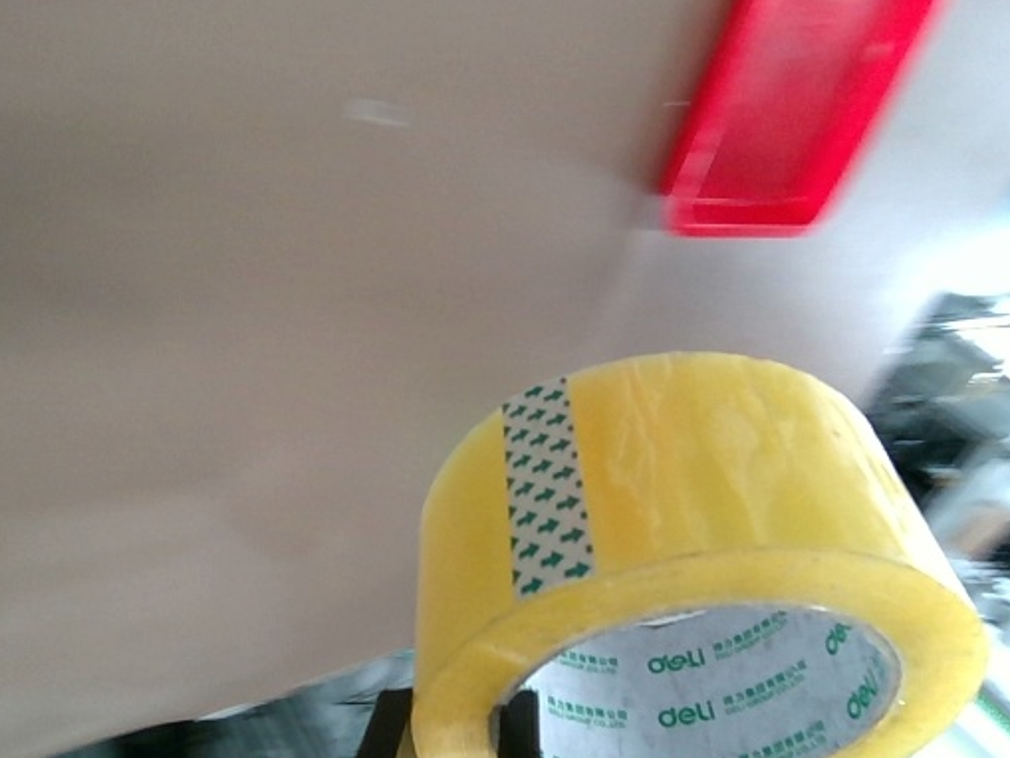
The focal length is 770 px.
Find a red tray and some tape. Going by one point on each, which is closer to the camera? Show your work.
Red tray: pixel (820, 36), depth: about 67.4 cm
Tape: pixel (679, 544), depth: about 11.4 cm
Depths: 11.4 < 67.4
Answer: tape
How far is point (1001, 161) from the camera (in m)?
1.064
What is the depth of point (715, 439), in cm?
12.8
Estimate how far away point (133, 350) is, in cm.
48.8
